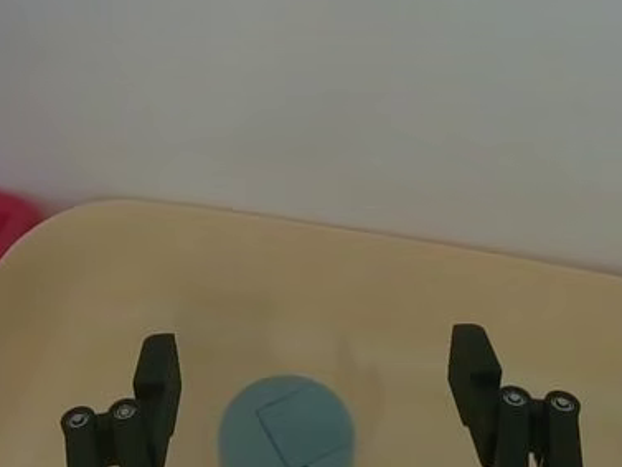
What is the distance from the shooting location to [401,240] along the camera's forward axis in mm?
315

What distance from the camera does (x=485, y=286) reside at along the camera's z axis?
1.056ft

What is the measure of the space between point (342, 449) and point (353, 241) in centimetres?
9.6

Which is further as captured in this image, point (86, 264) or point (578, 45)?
point (86, 264)

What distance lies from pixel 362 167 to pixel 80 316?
0.173m

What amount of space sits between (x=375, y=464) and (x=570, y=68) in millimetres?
202

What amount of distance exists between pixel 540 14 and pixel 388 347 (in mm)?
191

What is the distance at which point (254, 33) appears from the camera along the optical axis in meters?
0.258

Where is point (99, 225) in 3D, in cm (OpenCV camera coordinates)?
(-10.7, -0.4, 32.4)

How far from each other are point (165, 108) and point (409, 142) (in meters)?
0.111

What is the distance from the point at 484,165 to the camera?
28.5cm

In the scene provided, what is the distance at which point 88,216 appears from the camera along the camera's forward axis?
1.049 feet

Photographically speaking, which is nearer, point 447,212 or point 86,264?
point 447,212

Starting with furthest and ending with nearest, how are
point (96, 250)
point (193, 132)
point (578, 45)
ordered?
point (96, 250) → point (193, 132) → point (578, 45)

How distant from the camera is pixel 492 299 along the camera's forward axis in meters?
0.327

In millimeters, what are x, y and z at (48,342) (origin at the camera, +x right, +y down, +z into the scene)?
(-135, 56, 332)

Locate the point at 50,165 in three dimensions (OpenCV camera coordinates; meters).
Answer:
(-0.134, -0.035, 0.327)

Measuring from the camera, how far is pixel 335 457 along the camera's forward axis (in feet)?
0.963

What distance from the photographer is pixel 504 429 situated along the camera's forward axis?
145 mm

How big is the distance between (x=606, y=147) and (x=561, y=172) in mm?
21

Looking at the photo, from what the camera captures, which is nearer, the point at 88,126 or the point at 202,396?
the point at 88,126

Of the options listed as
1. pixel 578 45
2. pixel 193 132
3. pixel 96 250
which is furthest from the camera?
pixel 96 250

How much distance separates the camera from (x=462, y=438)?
0.331 m
